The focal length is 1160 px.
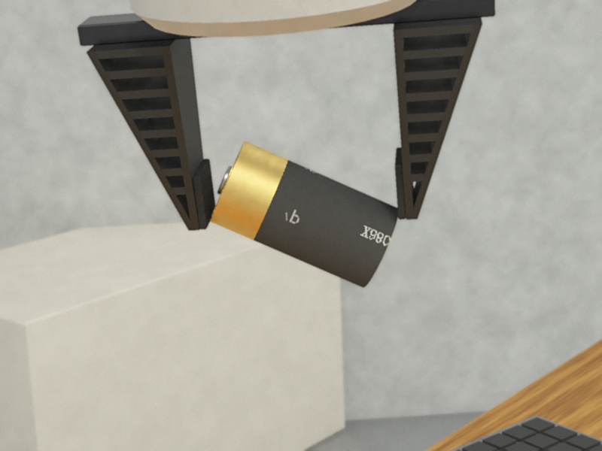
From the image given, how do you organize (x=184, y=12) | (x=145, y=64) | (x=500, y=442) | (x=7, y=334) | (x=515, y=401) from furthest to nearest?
(x=7, y=334)
(x=515, y=401)
(x=500, y=442)
(x=145, y=64)
(x=184, y=12)

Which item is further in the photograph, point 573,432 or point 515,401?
point 515,401

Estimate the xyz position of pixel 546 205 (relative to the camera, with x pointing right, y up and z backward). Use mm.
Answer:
(566, 46, -2670)

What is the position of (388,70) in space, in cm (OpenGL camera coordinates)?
(19.4, 34.5, -256.9)

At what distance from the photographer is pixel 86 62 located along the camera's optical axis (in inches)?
99.05

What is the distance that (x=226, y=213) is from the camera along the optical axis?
332 mm

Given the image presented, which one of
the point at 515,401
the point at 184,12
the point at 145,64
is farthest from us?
the point at 515,401

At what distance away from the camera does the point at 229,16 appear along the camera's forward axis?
28.1 cm

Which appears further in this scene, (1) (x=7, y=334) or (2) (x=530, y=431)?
(1) (x=7, y=334)

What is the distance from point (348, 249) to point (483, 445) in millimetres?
458

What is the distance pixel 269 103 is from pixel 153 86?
2.256m

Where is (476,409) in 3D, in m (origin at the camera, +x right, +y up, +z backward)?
(0.421, -0.441, -2.777)

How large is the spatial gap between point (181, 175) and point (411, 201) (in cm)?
6.6

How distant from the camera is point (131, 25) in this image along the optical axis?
0.320 meters

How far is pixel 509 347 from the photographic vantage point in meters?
2.746

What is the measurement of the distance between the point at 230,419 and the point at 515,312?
0.757 meters

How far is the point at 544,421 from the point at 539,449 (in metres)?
0.045

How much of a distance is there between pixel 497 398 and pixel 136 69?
2.552m

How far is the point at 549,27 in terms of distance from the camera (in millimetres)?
2573

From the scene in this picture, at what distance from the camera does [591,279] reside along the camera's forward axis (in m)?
2.721

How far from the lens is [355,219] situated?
332 millimetres

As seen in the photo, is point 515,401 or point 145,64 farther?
point 515,401

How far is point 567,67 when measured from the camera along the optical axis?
259.7 cm
